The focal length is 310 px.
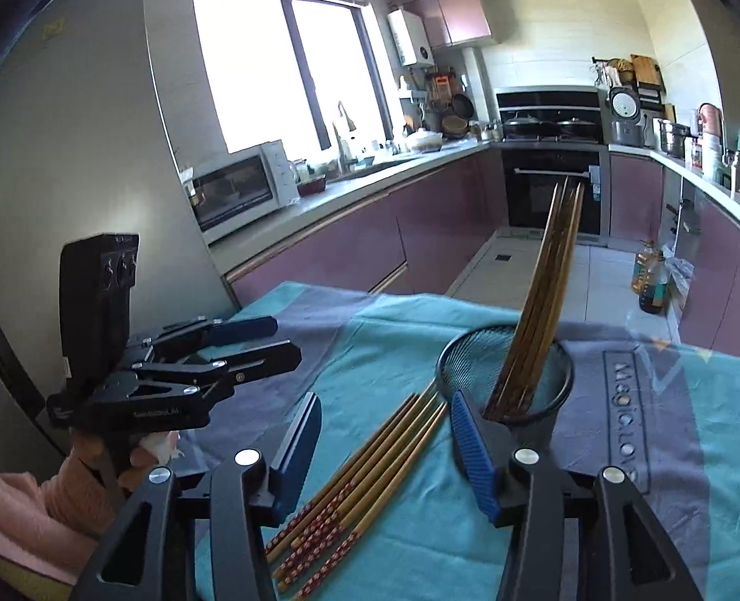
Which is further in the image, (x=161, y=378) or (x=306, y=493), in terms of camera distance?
(x=306, y=493)

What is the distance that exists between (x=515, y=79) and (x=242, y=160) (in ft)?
8.070

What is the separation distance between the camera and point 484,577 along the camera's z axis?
0.423 feet

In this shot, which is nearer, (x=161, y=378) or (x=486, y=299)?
(x=161, y=378)

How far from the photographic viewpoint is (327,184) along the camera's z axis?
1.398m

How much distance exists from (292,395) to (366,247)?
0.811 m

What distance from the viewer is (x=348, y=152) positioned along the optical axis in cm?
161.4

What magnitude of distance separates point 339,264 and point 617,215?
2047 millimetres

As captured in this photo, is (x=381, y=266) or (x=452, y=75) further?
(x=452, y=75)

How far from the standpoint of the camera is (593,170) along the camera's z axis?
1.597m

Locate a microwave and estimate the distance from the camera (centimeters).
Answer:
(237, 186), 86.5 centimeters

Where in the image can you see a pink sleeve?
(10, 518)

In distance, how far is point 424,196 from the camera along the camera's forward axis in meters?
1.375

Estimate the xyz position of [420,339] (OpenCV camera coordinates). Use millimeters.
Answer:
(59, 45, 352)

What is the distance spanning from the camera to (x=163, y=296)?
1.651 ft

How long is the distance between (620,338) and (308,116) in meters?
1.892

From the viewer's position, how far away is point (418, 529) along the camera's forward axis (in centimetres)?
17.5

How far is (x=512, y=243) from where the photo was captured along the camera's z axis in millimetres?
2215

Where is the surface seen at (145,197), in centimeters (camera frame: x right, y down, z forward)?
(-42.3, -20.2, 44.7)
